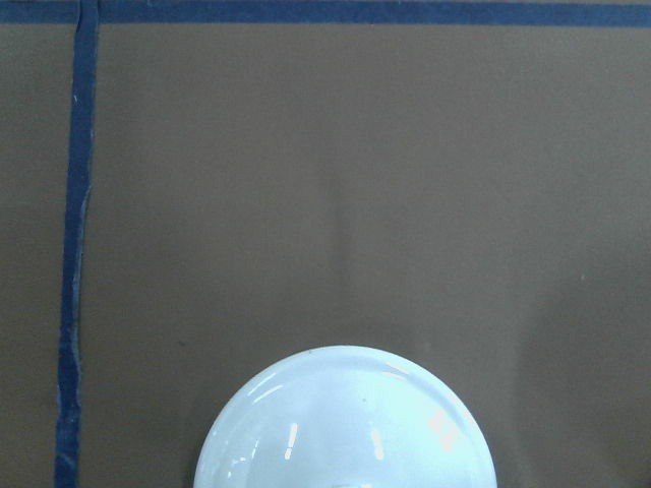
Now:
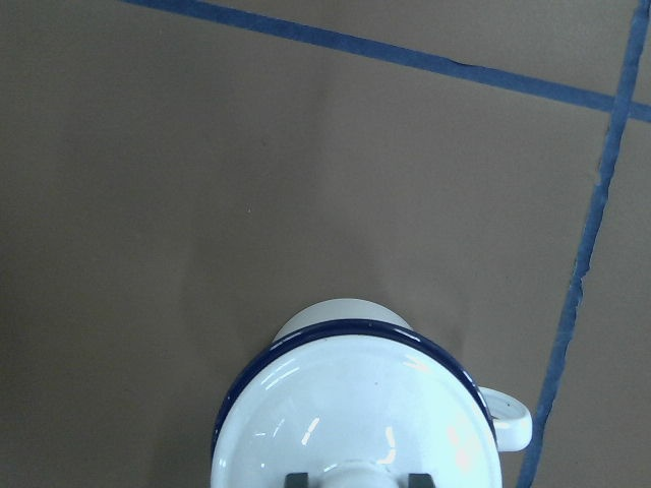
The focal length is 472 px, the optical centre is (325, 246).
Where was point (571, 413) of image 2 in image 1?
out of view
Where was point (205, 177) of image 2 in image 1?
[512, 241]
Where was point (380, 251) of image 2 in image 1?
out of view
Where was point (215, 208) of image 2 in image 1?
[536, 285]
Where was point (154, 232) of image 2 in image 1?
[454, 339]
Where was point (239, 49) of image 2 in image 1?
[517, 52]
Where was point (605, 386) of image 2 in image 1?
out of view
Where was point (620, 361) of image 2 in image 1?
out of view
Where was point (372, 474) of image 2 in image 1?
out of view
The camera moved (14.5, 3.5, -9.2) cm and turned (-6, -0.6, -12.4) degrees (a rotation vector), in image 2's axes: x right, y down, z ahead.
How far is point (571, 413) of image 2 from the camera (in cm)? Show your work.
Match in image 1: out of view, so can't triangulate
Depth by eye ≈ 28.0 cm
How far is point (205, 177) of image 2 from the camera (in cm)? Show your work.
Match in image 1: (512, 241)
Lens distortion: small
Without the rotation = (512, 241) rotated by (6, 0.6, 12.4) degrees = (520, 233)
Parallax in x = 520 - 205 = 315 px
Pixels from centre = 520 - 325 = 195 px
Depth = (focal length · move right - pixels from centre · move ahead) / parallax = (472 · 14.5 - 195 · (-9.2)) / 315 = (6844 - (-1794)) / 315 = 8638 / 315 = 27.4 cm
